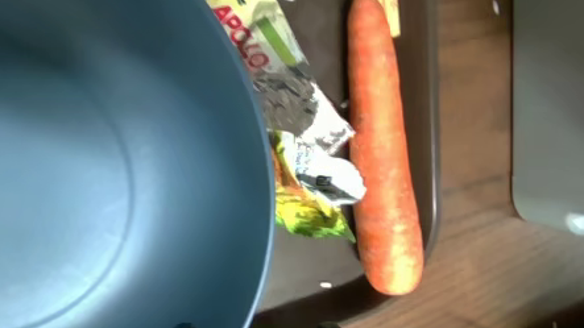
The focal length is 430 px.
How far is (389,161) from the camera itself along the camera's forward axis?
186mm

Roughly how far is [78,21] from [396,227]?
14.7 centimetres

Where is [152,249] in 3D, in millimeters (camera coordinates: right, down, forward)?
(-54, 33, 158)

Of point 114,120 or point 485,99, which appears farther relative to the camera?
point 485,99

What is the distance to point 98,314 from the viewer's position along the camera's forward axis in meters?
0.153

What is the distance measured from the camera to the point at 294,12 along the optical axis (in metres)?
0.179

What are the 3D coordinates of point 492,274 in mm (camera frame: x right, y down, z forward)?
(122, 68, 269)

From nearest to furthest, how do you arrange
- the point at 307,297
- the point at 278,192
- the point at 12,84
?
the point at 12,84, the point at 278,192, the point at 307,297

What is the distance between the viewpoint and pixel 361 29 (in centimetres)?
18.0

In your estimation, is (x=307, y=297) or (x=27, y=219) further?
(x=307, y=297)

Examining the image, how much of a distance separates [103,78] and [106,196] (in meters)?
0.045

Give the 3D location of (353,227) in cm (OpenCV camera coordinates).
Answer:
(3.0, 3.1, 21.3)

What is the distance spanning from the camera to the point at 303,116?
0.179 metres

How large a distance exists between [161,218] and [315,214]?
63 mm

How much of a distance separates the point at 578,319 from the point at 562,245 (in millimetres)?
71

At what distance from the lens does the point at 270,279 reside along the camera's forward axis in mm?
202

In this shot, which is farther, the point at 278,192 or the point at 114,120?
the point at 278,192

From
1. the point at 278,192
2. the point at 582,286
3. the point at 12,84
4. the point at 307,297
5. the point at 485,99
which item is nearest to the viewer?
the point at 12,84

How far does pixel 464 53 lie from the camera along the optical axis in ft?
0.736

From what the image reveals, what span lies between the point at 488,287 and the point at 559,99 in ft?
0.391

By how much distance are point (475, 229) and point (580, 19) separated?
0.381ft

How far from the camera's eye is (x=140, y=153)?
15.7cm

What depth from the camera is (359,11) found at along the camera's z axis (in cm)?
18.0
